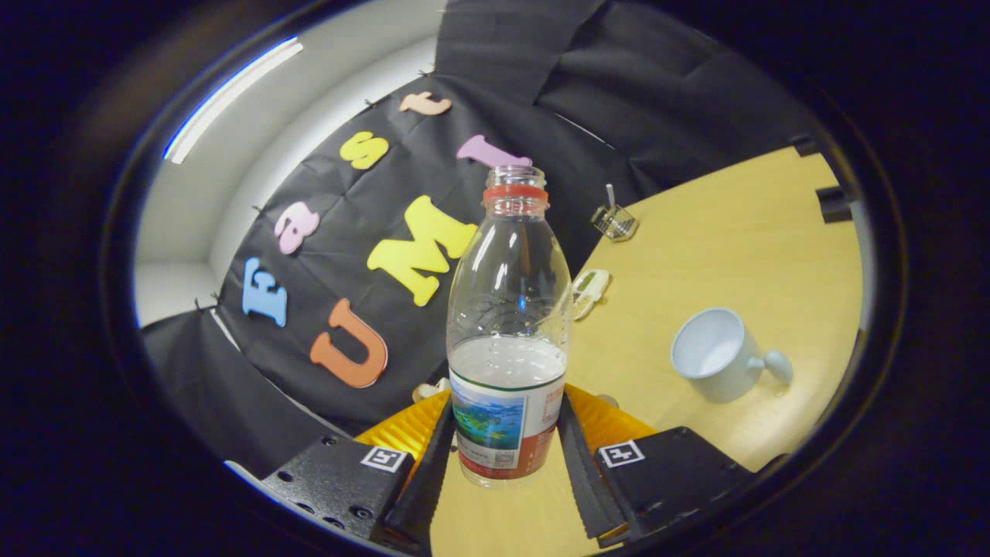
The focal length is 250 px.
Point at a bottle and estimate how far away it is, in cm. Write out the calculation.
Location: (510, 291)
Opposite edges: (447, 322), (568, 331)
Size in pixels = sqrt((568 - 447)**2 + (331 - 322)**2) = 121 px
Real size ~ 5.2 cm
Depth = focal length * real size / size in pixels = 250 * 5.2 / 121 = 10.7 cm
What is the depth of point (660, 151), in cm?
75.4
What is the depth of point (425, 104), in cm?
83.2
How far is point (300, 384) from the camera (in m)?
0.689
